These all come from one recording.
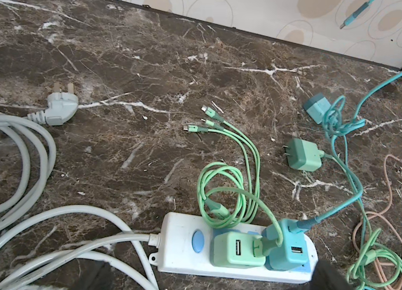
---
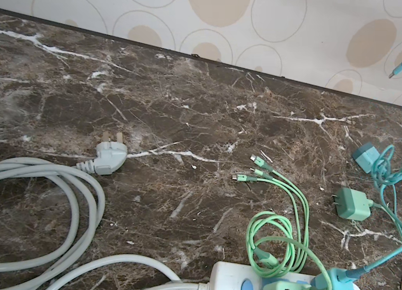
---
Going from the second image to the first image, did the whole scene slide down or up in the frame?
up

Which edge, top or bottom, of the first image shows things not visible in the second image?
bottom

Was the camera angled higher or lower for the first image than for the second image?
lower

